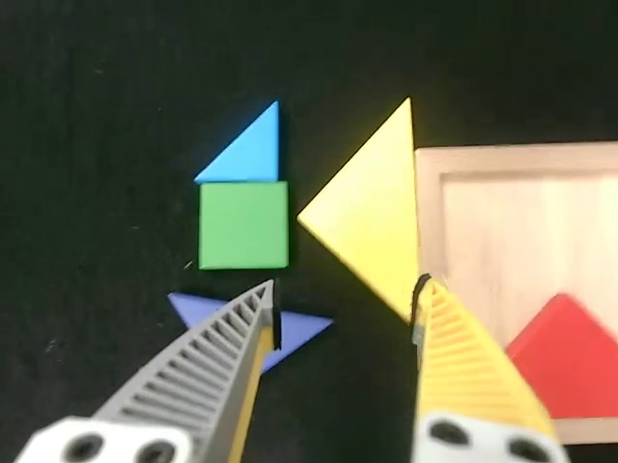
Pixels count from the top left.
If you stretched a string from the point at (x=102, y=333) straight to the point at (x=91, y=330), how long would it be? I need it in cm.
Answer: Between the point at (x=102, y=333) and the point at (x=91, y=330), the distance is 0.5 cm.
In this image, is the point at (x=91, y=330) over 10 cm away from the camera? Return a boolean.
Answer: True
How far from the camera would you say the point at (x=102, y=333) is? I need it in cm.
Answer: The picture puts the point at (x=102, y=333) at a depth of 18.6 cm.
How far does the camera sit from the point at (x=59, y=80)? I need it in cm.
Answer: The distance between the lens and the point at (x=59, y=80) is 19.6 cm.
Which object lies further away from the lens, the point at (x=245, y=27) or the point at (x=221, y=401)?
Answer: Checking the point at (x=245, y=27) against the point at (x=221, y=401), the farther from the camera turns out to be the point at (x=245, y=27).
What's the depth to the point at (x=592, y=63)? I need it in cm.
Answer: From where the picture was taken, the point at (x=592, y=63) is about 19.6 cm away.
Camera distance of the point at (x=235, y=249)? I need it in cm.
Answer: The depth of the point at (x=235, y=249) is 17.6 cm.
